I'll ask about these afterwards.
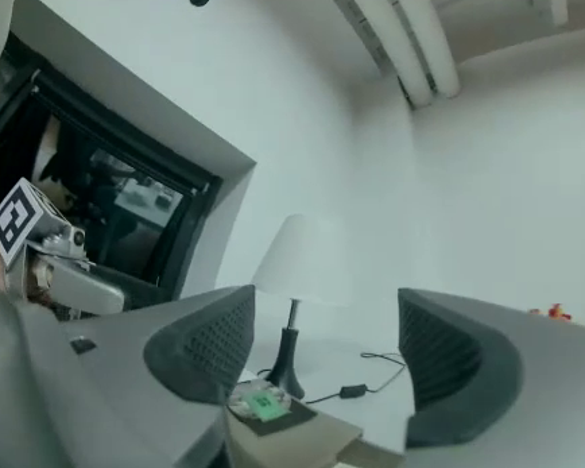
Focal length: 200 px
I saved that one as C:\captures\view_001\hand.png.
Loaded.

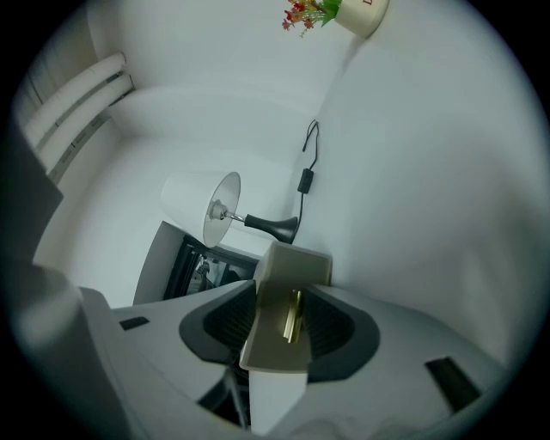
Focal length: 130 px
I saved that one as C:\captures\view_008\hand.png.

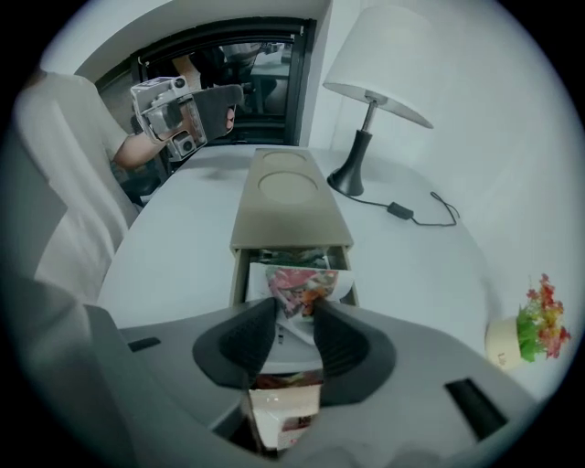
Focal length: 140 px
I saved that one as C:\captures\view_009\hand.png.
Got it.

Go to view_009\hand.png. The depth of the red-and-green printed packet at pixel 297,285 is 11.6cm.
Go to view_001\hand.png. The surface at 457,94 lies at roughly 93.0cm from the camera.
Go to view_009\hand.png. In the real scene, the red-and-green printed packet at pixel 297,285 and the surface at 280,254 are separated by 3.7cm, point to point.
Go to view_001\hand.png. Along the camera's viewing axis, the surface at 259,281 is 37.9cm out.
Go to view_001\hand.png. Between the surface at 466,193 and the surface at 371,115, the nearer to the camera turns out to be the surface at 466,193.
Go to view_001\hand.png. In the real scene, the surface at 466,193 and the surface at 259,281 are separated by 109.8cm, point to point.
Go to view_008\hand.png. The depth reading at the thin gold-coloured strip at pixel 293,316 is 9.7cm.
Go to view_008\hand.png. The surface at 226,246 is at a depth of 61.4cm.
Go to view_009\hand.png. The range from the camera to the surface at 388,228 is 24.8cm.
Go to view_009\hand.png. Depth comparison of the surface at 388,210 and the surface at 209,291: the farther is the surface at 388,210.
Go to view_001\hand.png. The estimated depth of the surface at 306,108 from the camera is 95.2cm.
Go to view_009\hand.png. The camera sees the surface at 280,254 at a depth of 13.9cm.
